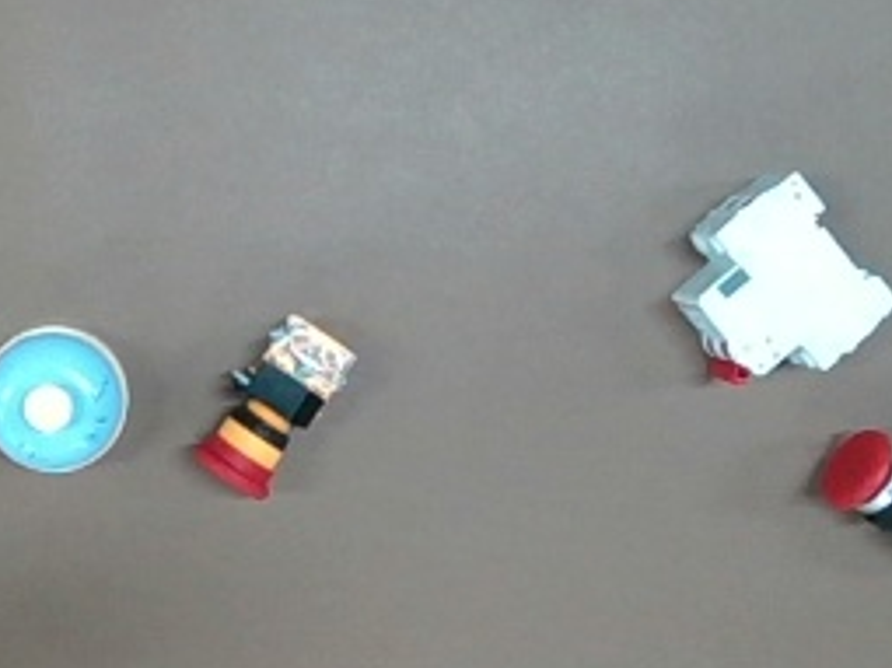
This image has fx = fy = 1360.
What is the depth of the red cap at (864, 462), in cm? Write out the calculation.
True size ≈ 3.6 cm
Opposite edges: (837, 504), (883, 434)
Size in pixels = √((883 − 837)² + (504 − 434)²) = 84 px
Distance from the camera = focal length × true size ÷ size in pixels = 1360 × 3.6 ÷ 84 = 58.3 cm
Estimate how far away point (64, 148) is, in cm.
58.6
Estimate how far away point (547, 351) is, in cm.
60.4
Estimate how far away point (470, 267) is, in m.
0.598
